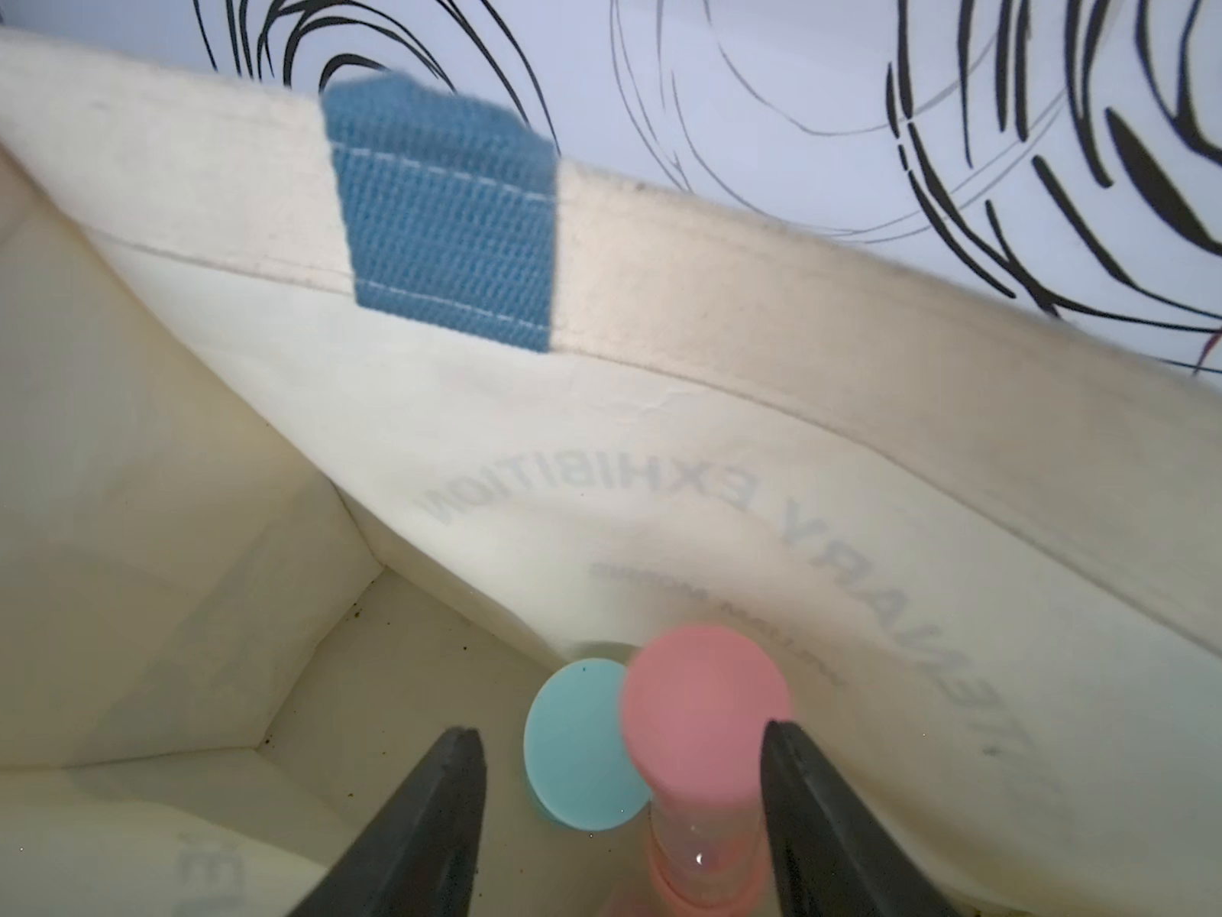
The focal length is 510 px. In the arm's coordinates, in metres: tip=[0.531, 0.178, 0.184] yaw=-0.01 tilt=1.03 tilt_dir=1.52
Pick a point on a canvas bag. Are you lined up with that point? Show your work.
Canvas bag: pixel (695, 444)
Spot straight below the gripper: (607, 771)
Gap right in the image: about 0.014 m
Gap up in the image: about 0.056 m
Image right, in the arm's axes = (cos(yaw), sin(yaw)) = (cos(-0.01), sin(-0.01)) = (1.000, -0.010)
Image up, in the arm's axes = (-sin(yaw), cos(yaw)) = (0.010, 1.000)
Move = gap right * image right + gap up * image up = 0.014 * (1.000, -0.010) + 0.056 * (0.010, 1.000) = (0.015, 0.056) m
Goal = tip + move = (0.531, 0.178) + (0.015, 0.056) = (0.546, 0.234) m
Distance to move = sqrt(0.015^2 + 0.056^2) = 0.058 m
Lined up (within 0.02 m)? 0.058 >= 0.02, so no
